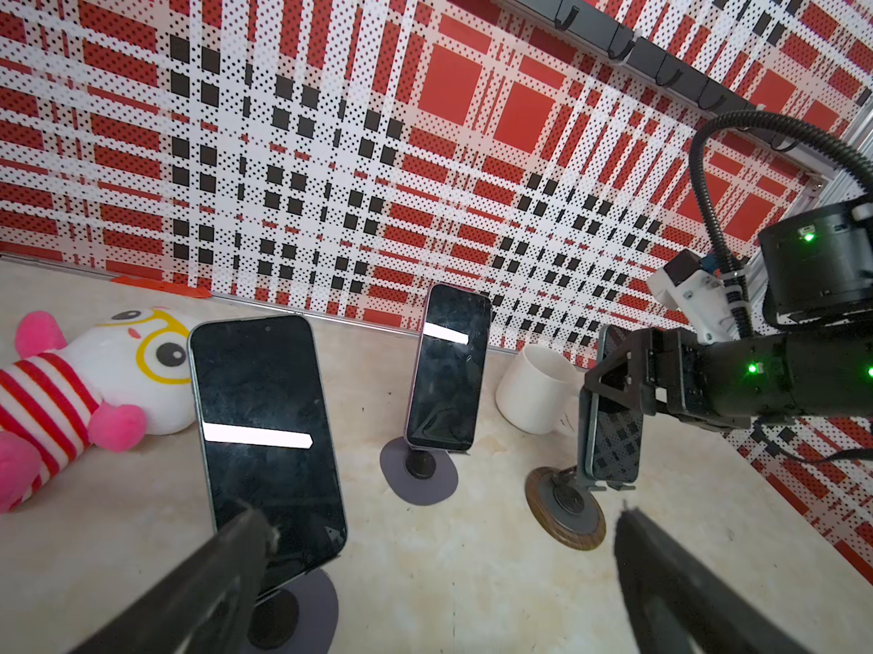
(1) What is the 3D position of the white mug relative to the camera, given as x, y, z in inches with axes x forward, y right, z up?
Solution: 18.4, 5.0, -2.8
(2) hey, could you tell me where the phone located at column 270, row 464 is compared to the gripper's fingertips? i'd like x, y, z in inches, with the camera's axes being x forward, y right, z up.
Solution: 4.9, -3.9, -1.1
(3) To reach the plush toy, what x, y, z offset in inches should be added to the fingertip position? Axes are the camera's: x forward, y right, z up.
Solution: 6.5, -10.6, 0.2
